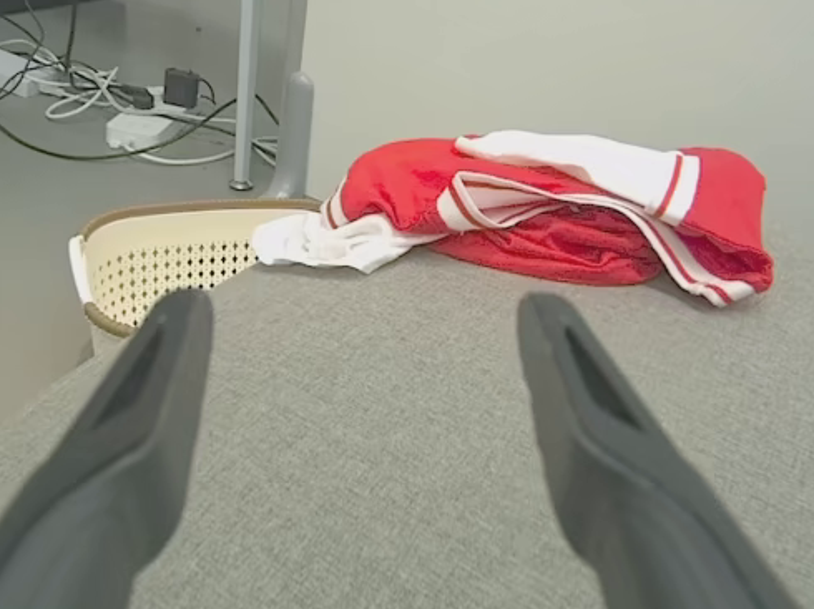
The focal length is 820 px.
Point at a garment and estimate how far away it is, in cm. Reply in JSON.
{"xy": [554, 204], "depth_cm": 41.1}
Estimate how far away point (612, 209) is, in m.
0.398
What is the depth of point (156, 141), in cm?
142.3
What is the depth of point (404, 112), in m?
0.981
